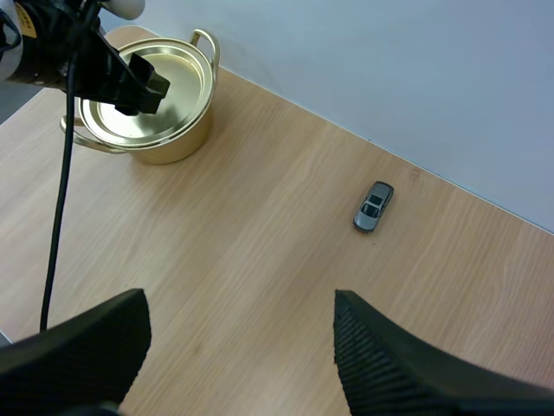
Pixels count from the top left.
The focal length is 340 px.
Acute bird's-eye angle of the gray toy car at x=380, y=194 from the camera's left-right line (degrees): 58 deg
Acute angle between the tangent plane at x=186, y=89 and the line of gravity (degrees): 84 deg
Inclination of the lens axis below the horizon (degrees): 66 deg
